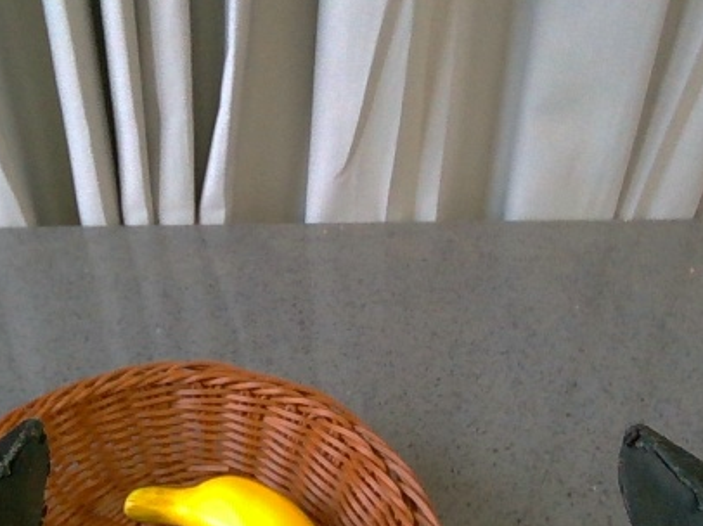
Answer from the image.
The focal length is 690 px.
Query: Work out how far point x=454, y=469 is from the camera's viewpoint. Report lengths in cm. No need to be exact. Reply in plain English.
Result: In this image, the depth of point x=454, y=469 is roughly 40 cm.
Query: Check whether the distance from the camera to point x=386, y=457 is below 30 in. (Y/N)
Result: Y
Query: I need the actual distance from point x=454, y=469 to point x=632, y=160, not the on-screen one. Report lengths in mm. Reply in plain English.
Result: Measured in 3D, the distance from point x=454, y=469 to point x=632, y=160 is 369 mm.
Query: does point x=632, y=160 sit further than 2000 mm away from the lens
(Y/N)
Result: N
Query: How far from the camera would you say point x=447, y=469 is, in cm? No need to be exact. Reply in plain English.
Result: The depth of point x=447, y=469 is 40 cm.
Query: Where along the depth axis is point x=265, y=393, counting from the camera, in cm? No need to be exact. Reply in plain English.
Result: The depth of point x=265, y=393 is 35 cm.
